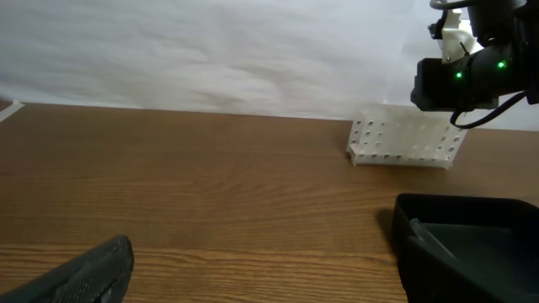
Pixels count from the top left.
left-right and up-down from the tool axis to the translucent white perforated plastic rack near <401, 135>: 8.6 inches to the right, 4.0 inches down
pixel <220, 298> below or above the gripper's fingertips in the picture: below
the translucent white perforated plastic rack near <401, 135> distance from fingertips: 16.9 inches
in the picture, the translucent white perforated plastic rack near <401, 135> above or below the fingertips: above
